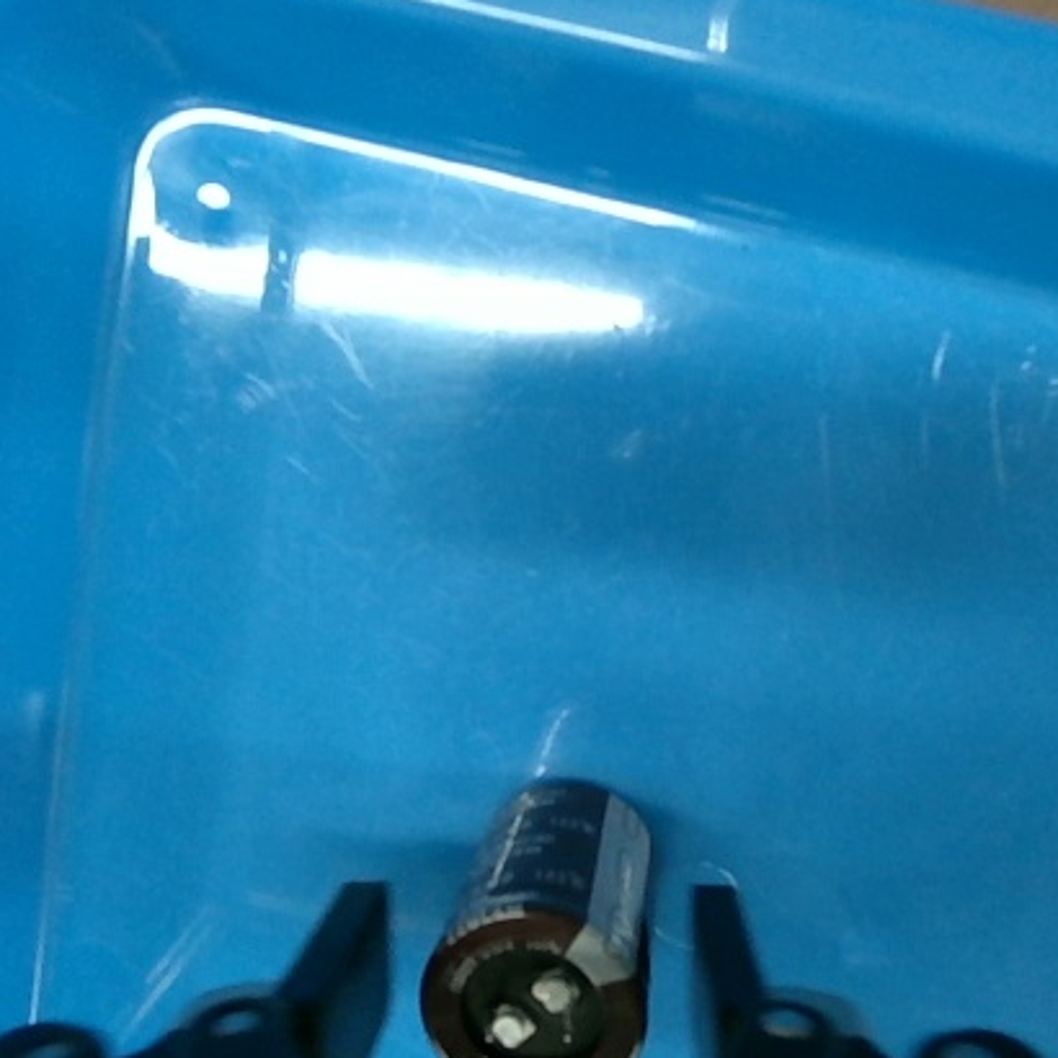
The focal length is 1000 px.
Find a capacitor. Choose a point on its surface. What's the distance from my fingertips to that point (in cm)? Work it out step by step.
Where the fingertips would meet: at (536, 975), depth ≈ 16.4 cm
Capacitor: at (545, 935), depth ≈ 13.1 cm
Ahead = object depth - fingertip depth = 13.1 - 16.4 = -3.3 cm
Right of the fingertips ≈ 0.3 cm
Down from the fingertips ≈ -1.8 cm
Total distance = sqrt(ahead^2 + right^2 + down^2) = sqrt((-3.3)^2 + 0.3^2 + (-1.8)^2) = 3.8 cm
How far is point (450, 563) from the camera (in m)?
0.16
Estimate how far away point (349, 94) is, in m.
0.14
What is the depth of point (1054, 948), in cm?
16.8
